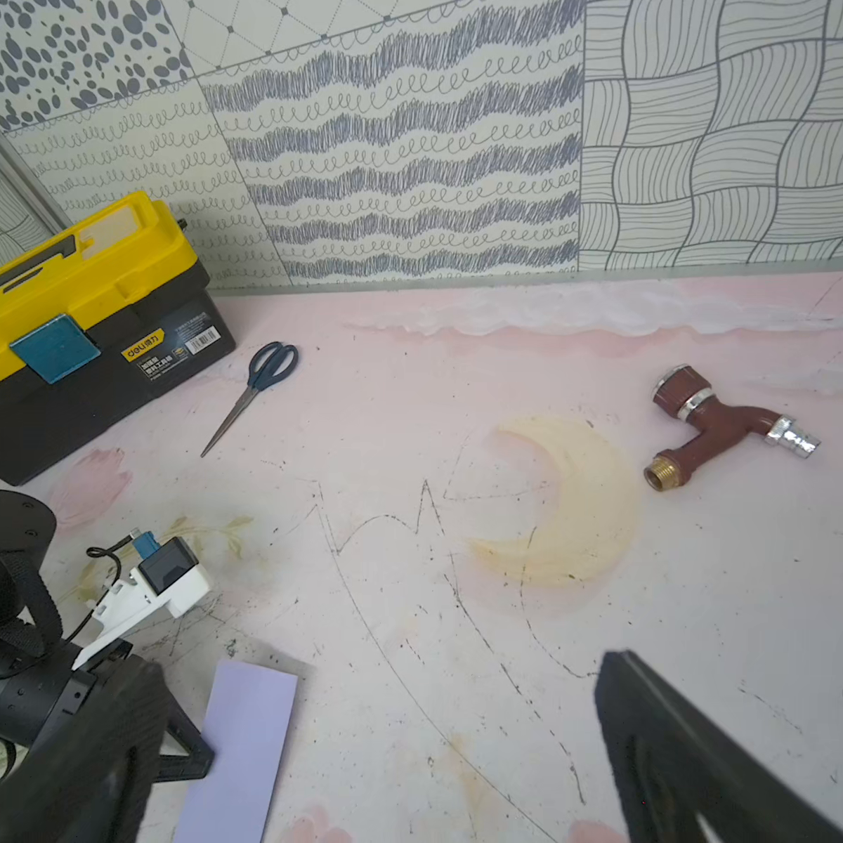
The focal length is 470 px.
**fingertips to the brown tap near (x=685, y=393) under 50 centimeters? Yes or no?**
yes

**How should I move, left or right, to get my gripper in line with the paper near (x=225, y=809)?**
left

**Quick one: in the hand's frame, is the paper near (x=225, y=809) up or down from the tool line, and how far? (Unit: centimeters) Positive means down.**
+28.3

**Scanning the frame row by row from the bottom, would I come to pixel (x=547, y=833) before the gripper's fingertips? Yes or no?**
yes

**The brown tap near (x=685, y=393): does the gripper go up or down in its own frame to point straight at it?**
down

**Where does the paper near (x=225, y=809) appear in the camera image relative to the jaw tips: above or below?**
below

